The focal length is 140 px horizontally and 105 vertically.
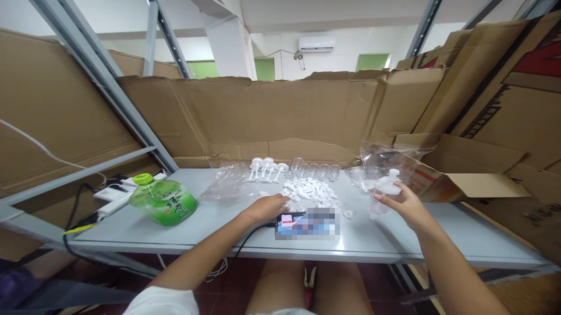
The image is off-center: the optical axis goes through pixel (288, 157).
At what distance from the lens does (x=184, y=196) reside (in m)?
0.383

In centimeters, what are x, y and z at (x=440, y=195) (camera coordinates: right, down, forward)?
(46.3, 15.5, 42.2)

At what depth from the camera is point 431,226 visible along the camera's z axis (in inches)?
9.62

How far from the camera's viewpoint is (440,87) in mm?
400

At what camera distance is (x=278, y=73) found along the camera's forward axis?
3.009 m

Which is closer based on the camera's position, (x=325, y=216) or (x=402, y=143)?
(x=325, y=216)

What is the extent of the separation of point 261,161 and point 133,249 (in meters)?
0.486

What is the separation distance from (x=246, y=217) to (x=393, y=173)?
34.1cm

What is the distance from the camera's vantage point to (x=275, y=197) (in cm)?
38.3

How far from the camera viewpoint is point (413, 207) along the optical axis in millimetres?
265

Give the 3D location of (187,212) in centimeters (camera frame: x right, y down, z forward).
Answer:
(-29.4, 21.8, 40.3)

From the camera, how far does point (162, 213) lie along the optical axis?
345 millimetres

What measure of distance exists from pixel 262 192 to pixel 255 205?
14.4 centimetres

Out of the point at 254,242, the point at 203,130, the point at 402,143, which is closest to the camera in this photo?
the point at 254,242

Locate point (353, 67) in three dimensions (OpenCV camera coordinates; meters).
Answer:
(1.318, -2.397, 2.819)

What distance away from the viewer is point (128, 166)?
56.7 centimetres

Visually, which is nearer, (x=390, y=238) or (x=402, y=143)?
(x=390, y=238)

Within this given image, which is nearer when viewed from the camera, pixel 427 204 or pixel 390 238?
pixel 390 238

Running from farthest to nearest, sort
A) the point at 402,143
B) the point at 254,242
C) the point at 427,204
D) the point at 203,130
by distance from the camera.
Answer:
1. the point at 203,130
2. the point at 402,143
3. the point at 427,204
4. the point at 254,242

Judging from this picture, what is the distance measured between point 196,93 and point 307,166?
541 mm

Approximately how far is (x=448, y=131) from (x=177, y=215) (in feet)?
3.040

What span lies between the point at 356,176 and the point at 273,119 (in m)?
0.443

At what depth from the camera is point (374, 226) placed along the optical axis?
364 mm
